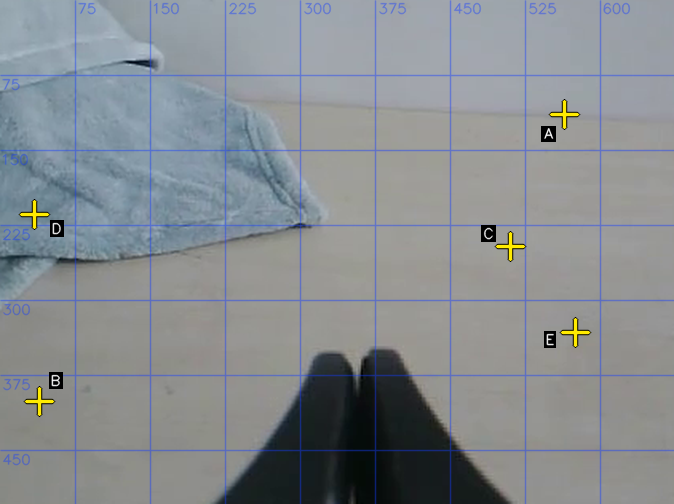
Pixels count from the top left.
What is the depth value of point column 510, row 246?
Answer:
About 506 mm from the camera.
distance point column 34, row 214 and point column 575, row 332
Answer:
Just about 321 mm.
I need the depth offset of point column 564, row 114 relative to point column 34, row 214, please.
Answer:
Point column 564, row 114 is farther by 208 mm.
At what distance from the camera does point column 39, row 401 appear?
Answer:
Approximately 381 mm.
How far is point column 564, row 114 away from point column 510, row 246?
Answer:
231 mm
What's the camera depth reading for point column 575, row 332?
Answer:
Maybe 435 mm.
